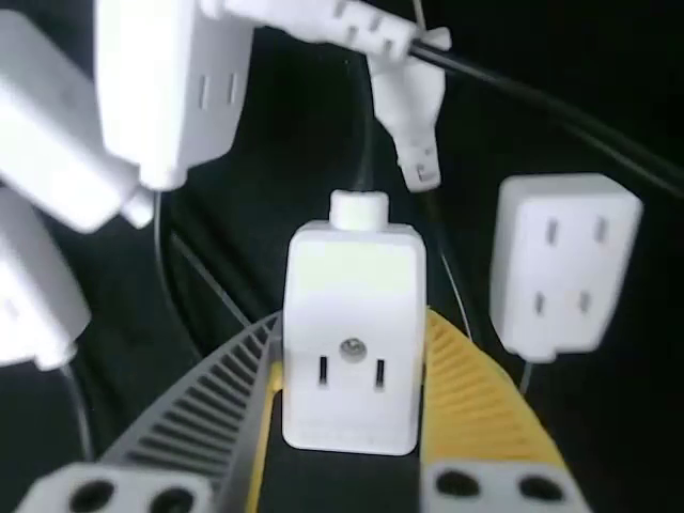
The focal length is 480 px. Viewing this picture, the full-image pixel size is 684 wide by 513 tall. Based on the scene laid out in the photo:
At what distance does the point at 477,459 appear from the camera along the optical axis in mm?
78

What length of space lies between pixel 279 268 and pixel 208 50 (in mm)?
65

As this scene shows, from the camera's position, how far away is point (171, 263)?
142mm

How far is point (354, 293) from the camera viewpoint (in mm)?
112

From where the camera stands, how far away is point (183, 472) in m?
0.08

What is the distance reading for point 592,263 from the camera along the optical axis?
0.400 ft

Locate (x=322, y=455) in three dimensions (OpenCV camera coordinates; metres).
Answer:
(-0.003, 0.075, 0.179)

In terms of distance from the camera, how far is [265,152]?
12.9 centimetres

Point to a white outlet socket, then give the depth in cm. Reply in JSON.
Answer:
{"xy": [353, 310], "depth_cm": 11.2}

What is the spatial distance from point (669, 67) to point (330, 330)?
10.4 cm

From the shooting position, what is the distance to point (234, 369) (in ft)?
0.34

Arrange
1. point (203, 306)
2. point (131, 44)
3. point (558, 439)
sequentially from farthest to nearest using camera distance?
point (558, 439), point (203, 306), point (131, 44)

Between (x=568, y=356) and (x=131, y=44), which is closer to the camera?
(x=131, y=44)

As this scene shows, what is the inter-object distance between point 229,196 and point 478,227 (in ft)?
0.23

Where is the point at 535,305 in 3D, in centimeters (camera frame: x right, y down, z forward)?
(5.4, 1.4, 12.8)

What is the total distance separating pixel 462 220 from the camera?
0.454 feet

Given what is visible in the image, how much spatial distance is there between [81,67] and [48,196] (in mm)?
34

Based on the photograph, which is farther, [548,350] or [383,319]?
[548,350]
